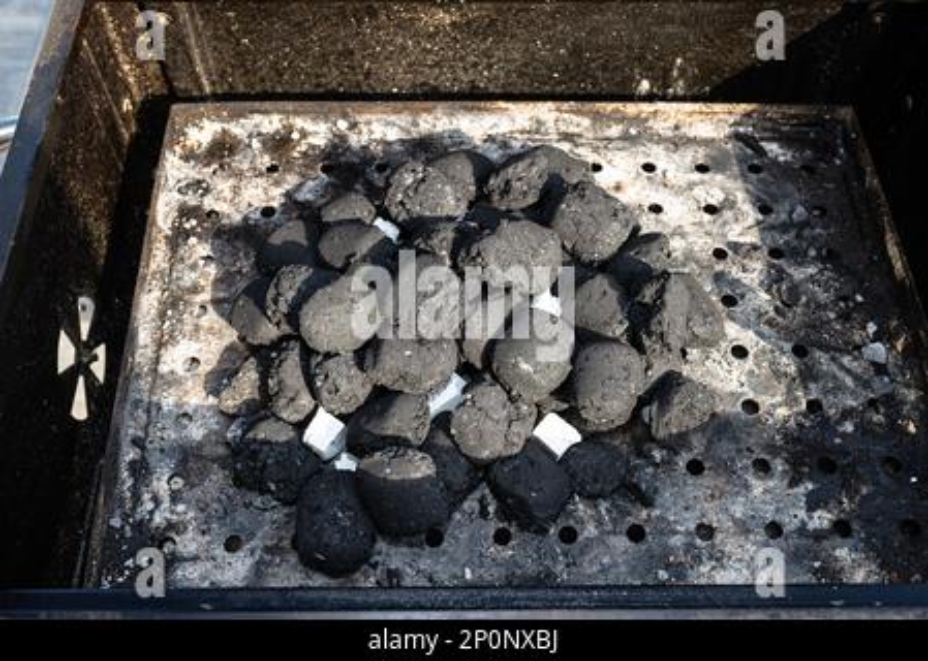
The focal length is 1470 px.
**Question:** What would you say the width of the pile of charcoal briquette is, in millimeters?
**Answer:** About 260 millimetres

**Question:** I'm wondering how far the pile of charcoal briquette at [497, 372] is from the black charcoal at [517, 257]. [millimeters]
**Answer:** About 65 millimetres

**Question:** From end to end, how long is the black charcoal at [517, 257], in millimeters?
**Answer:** About 55 millimetres

